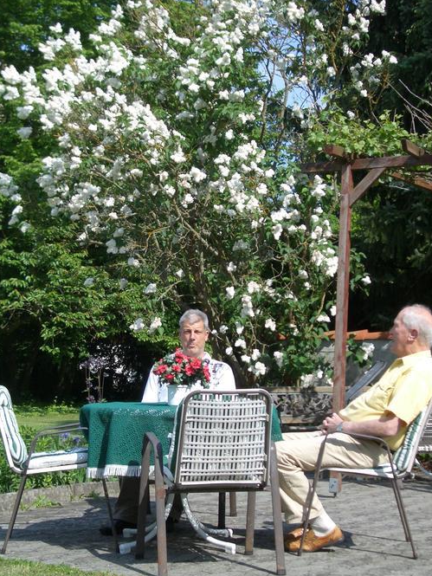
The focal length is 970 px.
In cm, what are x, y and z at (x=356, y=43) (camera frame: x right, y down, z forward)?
(185, -322, 1284)

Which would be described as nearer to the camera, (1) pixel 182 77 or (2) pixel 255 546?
(2) pixel 255 546

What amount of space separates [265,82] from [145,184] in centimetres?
255

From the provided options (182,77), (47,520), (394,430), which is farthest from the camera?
(182,77)

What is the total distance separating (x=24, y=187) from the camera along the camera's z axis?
12.7m

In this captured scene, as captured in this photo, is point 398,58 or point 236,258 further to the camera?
point 398,58

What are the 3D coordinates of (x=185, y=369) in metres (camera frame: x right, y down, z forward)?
(-0.19, 0.51, 6.06)

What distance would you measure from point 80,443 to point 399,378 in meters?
4.01

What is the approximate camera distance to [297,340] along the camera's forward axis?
1124 centimetres

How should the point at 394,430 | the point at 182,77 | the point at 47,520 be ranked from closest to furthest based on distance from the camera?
the point at 394,430, the point at 47,520, the point at 182,77

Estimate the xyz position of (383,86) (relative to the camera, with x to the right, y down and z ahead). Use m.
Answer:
(2.21, -2.66, 12.83)

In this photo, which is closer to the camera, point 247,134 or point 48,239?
point 247,134

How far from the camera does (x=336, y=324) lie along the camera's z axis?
30.3 ft

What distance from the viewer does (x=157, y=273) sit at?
1145cm

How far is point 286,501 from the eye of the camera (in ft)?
19.7

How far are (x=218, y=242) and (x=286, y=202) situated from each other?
39.2 inches

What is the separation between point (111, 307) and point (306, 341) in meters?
12.4

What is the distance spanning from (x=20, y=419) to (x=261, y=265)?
10112 millimetres

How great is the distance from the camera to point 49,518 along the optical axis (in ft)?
23.9

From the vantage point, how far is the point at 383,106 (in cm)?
1346

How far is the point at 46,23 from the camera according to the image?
23.9m

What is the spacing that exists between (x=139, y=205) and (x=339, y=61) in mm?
3652

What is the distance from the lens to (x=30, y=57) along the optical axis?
2405 centimetres
